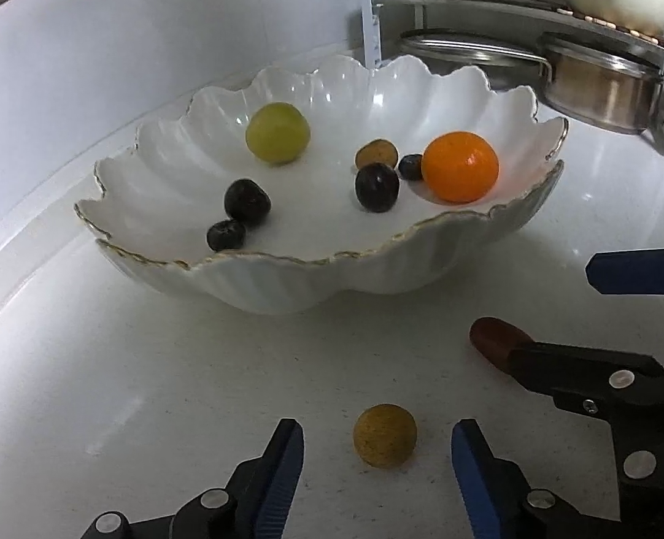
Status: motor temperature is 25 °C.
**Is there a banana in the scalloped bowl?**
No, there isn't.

**How far is the white scalloped bowl at <234, 282> from me, looking through this camera?**
Approx. 11.7 centimeters.

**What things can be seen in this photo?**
A white scalloped bowl holding green, orange, brown and dark round fruits, a brownish-yellow ball-like object on the counter, metal pots, and black and blue gripper parts.

**What distance separates the round brown-yellow fruit at <384, 436> from the white scalloped bowl at <234, 282>?**
Approx. 6.9 centimeters.

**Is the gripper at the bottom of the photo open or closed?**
It is open.

**What is the range offset of the green fruit at <278, 132> behind the dark red oval fruit at <494, 338>?**
Approx. 11.3 centimeters.

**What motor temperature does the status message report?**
The motor temperature is reported as 25 °C.

